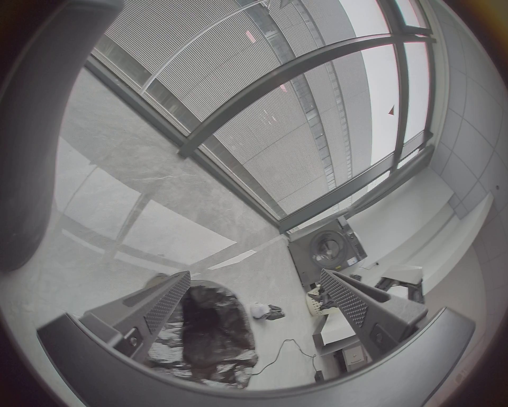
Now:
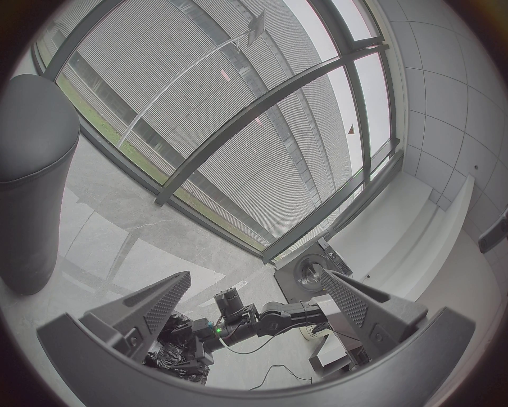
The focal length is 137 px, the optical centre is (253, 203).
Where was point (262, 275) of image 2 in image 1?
[275, 245]
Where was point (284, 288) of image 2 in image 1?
[297, 260]
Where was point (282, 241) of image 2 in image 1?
[300, 214]
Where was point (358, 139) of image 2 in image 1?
[396, 122]
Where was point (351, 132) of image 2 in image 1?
[391, 112]
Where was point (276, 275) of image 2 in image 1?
[289, 247]
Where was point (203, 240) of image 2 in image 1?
[226, 201]
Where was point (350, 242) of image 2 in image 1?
[367, 226]
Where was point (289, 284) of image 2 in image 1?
[302, 256]
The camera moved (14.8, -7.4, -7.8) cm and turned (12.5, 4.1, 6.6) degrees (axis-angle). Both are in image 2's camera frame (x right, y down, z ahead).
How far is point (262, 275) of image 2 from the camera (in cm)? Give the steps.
Match in image 1: (275, 245)
Lens distortion: too large to triangulate
Depth by eye ≈ 145.6 cm
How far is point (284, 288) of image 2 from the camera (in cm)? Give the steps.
Match in image 1: (297, 260)
Lens distortion: too large to triangulate
Depth by eye ≈ 153.1 cm
